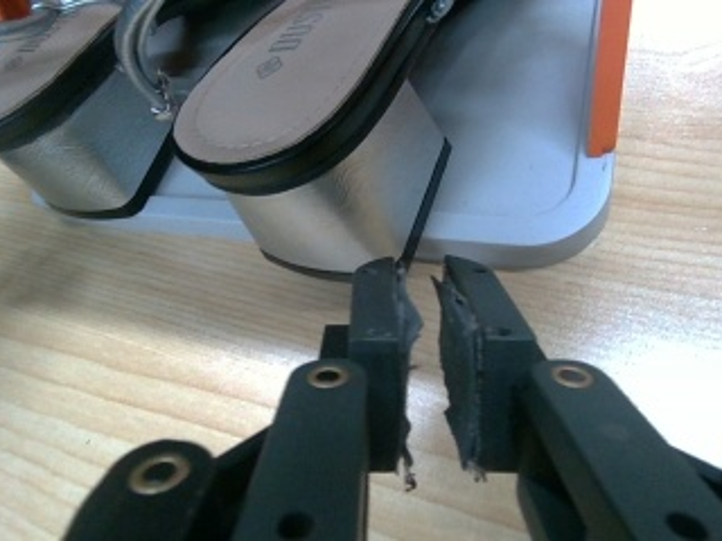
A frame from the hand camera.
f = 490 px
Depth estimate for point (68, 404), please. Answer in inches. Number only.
7.0
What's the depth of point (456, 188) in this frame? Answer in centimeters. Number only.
14.7
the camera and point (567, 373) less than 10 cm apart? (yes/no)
yes
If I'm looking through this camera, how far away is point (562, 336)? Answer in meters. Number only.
0.127
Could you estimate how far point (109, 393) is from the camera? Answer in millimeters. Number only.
173
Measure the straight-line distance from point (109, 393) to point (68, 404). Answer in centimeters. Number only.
1.8
